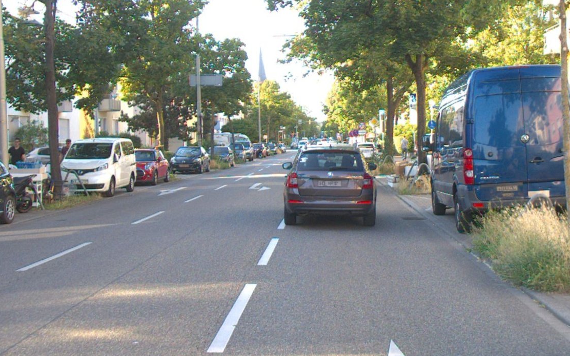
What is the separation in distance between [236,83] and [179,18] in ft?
61.3

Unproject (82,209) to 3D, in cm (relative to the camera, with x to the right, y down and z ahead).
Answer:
(-547, 79, 2278)

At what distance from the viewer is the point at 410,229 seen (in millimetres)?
15018

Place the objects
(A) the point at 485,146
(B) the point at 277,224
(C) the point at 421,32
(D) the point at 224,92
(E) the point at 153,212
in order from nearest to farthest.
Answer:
(A) the point at 485,146
(B) the point at 277,224
(E) the point at 153,212
(C) the point at 421,32
(D) the point at 224,92

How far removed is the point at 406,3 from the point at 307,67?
17.5 m

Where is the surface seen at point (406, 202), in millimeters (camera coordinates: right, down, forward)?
(3235, 609, 21890)

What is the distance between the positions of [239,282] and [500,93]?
5.97m

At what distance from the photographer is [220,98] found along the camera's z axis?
178 ft

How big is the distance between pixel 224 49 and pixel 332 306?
47.5m

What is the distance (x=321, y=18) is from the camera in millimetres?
25790

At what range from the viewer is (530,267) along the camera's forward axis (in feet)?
29.3

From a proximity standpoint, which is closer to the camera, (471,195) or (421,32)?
(471,195)

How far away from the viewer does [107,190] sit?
1051 inches

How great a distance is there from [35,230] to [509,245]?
1074 cm

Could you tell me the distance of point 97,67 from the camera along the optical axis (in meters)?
28.8

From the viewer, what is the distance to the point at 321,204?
567 inches

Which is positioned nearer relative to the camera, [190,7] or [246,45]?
[190,7]

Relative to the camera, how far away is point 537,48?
49.6 m

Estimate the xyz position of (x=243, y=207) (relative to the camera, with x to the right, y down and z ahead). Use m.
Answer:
(-0.97, 0.66, 19.52)

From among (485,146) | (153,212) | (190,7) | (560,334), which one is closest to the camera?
(560,334)

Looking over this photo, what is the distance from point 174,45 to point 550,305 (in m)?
30.7

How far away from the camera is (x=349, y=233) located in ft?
46.9

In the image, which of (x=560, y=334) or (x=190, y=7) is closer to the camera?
(x=560, y=334)
